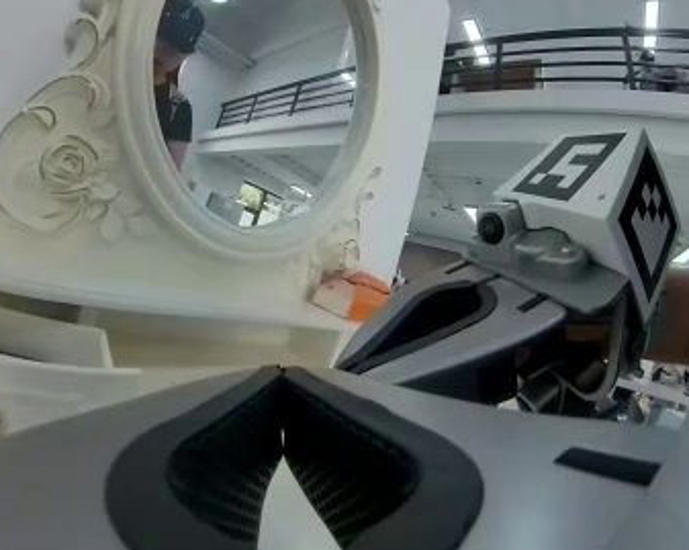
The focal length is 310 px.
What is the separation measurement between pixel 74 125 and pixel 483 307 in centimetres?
40.3

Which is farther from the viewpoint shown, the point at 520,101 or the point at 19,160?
the point at 520,101

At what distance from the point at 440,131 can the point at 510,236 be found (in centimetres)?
323.9

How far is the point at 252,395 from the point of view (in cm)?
9.0

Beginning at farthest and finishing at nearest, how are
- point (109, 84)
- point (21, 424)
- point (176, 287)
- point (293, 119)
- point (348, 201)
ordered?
1. point (348, 201)
2. point (293, 119)
3. point (176, 287)
4. point (109, 84)
5. point (21, 424)

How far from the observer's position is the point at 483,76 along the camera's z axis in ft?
9.271

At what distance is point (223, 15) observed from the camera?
1.126ft

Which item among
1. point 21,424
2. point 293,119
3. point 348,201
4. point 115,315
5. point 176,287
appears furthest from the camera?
point 348,201

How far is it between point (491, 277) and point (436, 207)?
5.075m

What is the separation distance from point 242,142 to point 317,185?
0.198 meters

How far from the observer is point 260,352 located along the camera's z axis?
502mm

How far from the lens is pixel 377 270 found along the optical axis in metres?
0.825

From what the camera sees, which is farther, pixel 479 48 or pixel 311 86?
pixel 479 48

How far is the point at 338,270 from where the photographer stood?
628 millimetres

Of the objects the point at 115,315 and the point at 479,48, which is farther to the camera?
the point at 479,48

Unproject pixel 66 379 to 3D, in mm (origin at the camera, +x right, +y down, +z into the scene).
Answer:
(-159, 71, 137)

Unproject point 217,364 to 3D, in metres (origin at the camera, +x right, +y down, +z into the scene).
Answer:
(-0.167, 0.128, 0.396)

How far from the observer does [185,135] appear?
0.354m

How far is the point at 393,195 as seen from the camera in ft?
2.658

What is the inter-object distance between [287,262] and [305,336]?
0.461 ft

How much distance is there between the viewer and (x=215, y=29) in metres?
0.341

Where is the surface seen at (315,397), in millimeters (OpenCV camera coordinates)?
(-8, 37, 92)

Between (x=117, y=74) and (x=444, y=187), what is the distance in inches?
187.50
